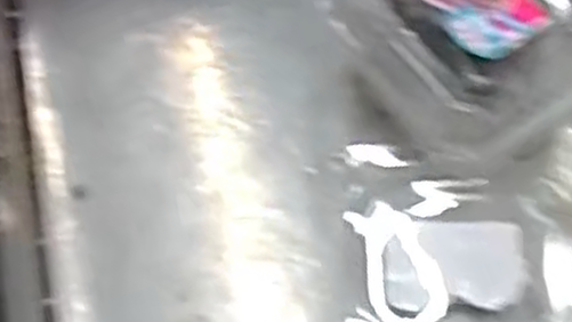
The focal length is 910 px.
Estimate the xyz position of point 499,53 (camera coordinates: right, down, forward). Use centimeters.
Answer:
(14.1, -7.1, 59.6)

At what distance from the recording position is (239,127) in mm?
700

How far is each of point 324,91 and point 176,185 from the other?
0.148 meters

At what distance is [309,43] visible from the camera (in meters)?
0.750

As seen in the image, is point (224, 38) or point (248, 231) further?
point (224, 38)

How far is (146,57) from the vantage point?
0.761 metres

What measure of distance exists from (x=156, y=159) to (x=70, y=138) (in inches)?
2.75

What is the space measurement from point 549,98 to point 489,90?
4.6 cm

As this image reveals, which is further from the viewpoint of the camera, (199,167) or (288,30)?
(288,30)

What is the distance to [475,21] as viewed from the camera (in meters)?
0.608

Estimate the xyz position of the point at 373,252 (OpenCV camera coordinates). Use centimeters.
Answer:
(6.0, 6.3, 61.9)

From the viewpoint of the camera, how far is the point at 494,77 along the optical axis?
23.25 inches

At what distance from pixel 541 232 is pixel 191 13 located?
364mm

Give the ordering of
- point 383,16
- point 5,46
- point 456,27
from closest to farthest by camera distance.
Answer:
point 456,27
point 383,16
point 5,46

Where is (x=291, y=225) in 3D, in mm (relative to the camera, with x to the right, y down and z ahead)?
(4, 46, 645)

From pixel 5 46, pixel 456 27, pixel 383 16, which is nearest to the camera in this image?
pixel 456 27

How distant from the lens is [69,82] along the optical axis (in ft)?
2.434

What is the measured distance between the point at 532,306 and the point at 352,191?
0.141 meters

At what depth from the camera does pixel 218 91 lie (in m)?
0.729

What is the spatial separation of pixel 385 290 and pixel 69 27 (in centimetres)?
37.3

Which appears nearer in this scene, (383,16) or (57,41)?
(383,16)

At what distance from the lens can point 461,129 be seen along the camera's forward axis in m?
0.599

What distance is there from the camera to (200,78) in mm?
736
